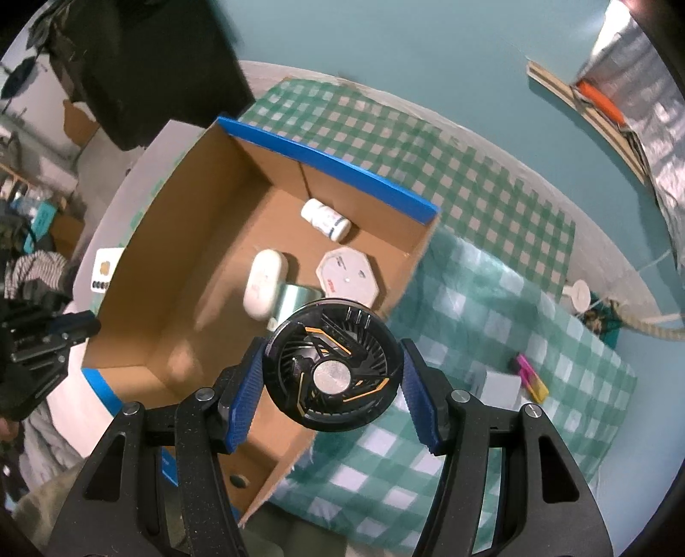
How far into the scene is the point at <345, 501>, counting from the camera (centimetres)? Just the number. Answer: 23
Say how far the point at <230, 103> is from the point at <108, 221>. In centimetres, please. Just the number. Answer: 91
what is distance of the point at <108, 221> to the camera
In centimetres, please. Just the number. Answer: 34
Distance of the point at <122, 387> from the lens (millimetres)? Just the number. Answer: 207
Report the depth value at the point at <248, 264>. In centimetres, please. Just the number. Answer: 29
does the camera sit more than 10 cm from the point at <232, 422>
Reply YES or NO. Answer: NO
